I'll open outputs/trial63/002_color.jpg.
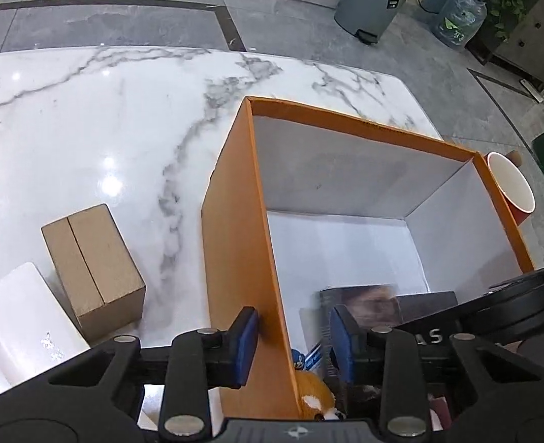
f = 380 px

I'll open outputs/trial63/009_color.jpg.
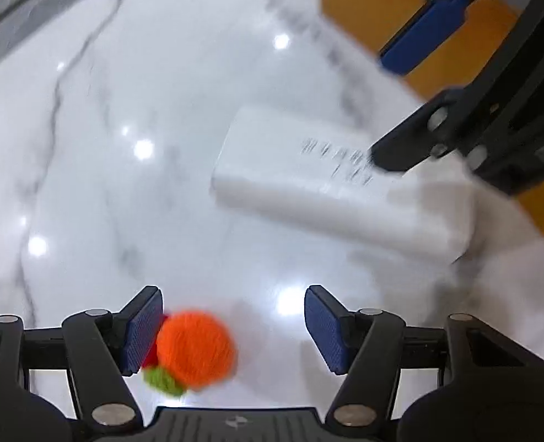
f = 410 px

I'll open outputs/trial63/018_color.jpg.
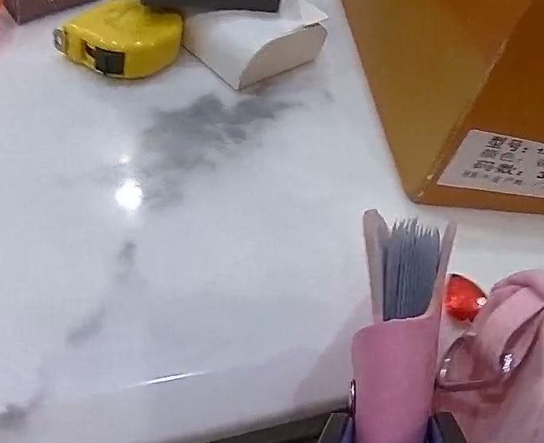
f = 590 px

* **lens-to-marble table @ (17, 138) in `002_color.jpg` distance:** 244 millimetres
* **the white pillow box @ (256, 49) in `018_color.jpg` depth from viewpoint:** 263 millimetres
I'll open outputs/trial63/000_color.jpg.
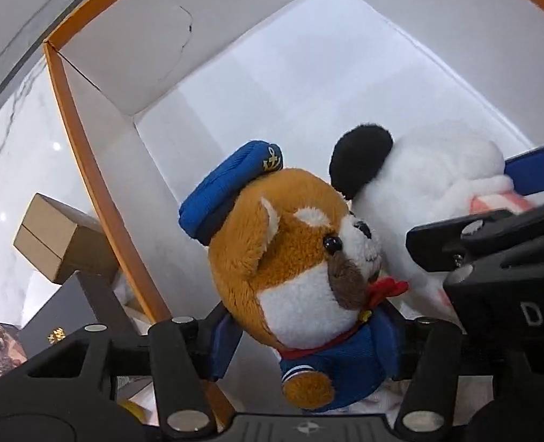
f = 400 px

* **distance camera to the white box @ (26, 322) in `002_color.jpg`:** 167 millimetres
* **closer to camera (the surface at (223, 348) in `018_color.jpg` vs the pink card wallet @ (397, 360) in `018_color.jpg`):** the pink card wallet @ (397, 360) in `018_color.jpg`
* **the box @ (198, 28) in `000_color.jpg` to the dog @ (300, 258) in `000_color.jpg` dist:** 187 millimetres
